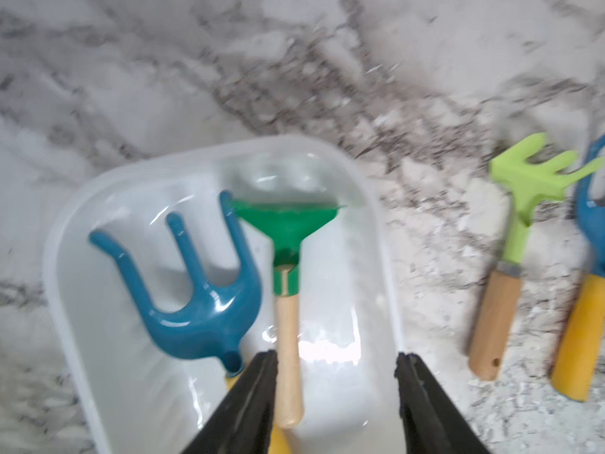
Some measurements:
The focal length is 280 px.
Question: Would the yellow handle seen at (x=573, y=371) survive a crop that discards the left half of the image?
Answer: Yes

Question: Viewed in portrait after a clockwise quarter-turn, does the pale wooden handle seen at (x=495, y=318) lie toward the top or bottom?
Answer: Bottom

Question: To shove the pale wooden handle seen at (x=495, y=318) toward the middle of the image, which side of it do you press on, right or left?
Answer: Right

